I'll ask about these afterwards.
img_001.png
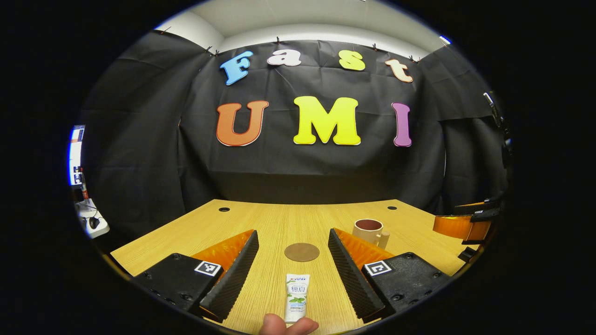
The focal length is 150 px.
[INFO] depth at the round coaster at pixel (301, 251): 13.4 inches.
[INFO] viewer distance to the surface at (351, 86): 27.4 inches.
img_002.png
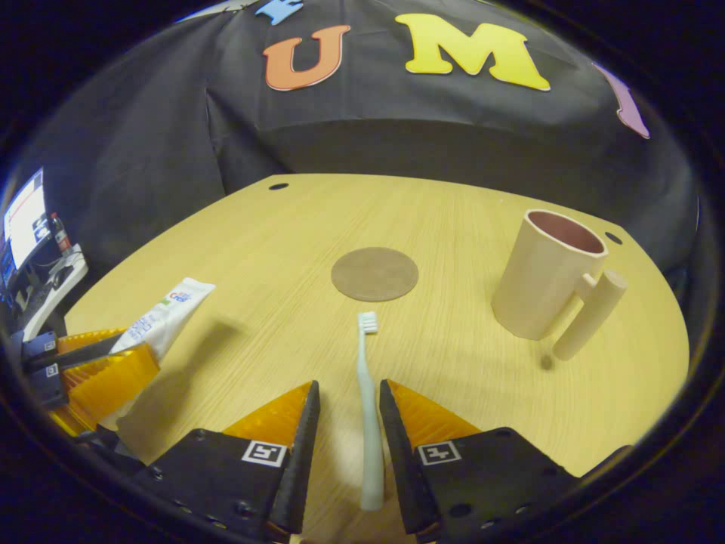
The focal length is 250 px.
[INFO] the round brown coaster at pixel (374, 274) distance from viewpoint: 10.1 inches.
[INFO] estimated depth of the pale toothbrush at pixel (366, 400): 5.4 inches.
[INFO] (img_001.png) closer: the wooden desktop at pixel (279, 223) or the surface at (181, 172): The wooden desktop at pixel (279, 223).
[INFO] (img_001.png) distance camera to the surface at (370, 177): 28.4 inches.
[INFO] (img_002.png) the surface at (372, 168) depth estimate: 23.9 inches.
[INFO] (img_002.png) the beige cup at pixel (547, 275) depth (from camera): 5.4 inches.
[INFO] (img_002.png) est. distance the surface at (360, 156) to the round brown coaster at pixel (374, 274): 19.4 inches.
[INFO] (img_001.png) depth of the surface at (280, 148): 28.1 inches.
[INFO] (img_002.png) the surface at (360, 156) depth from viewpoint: 23.4 inches.
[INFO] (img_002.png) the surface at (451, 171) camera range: 20.8 inches.
